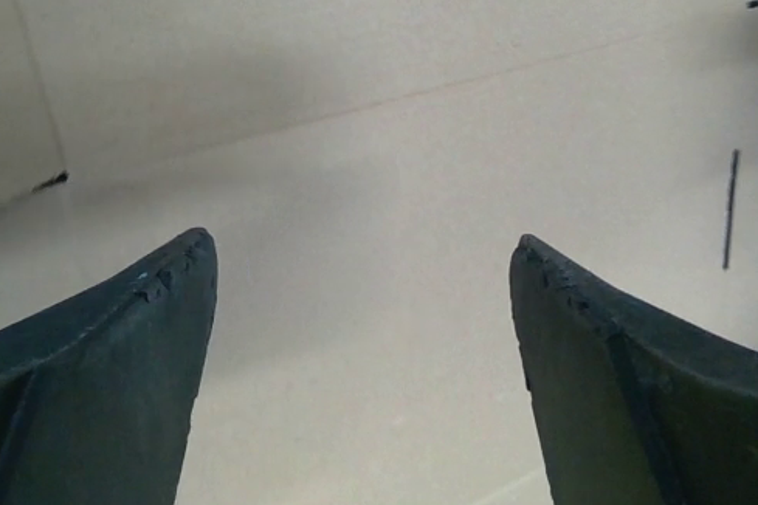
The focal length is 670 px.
To get my fingers lined up with the cardboard at (375, 81), which way and how far do I move sideways? Use cm. Reply in plain English.
About 0.4 centimetres right.
Does the TCP fall short of the cardboard at (375, 81) after 10 centimetres along its heading? Answer yes or no.
no
